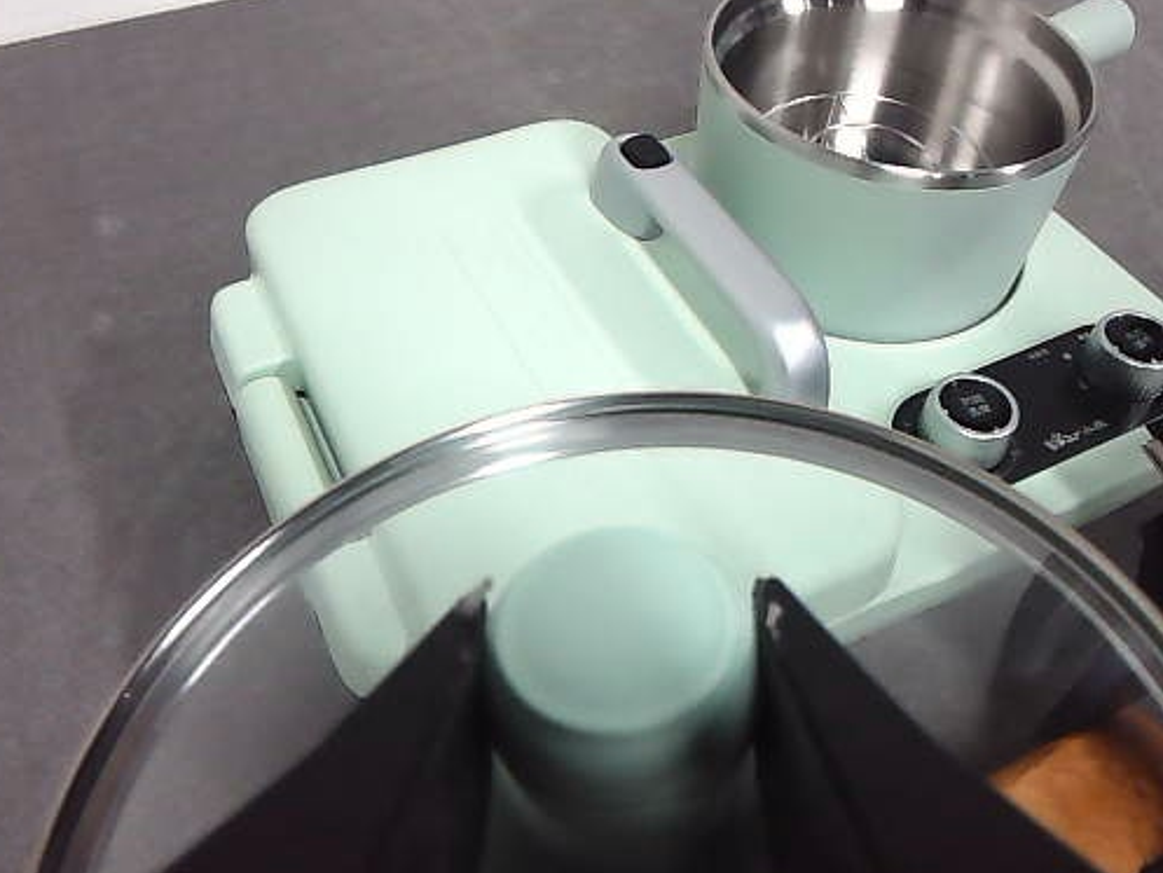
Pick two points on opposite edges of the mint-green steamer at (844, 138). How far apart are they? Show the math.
Actual span ~ 14.3 cm
Edge pixels: (701, 91), (1051, 208)
Apparent span = sqrt((1051 - 701)**2 + (208 - 91)**2) = 369 px
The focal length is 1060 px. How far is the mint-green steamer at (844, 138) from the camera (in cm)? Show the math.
Depth = focal length * actual span / apparent span = 1060 * 14.3 / 369 = 41.1 cm
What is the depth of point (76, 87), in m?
0.62
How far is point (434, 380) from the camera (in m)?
0.37
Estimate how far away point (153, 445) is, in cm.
45.5
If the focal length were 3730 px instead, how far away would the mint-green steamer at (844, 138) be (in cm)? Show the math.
Depth = focal length * actual span / apparent span = 3730 * 14.3 / 369 = 144.6 cm
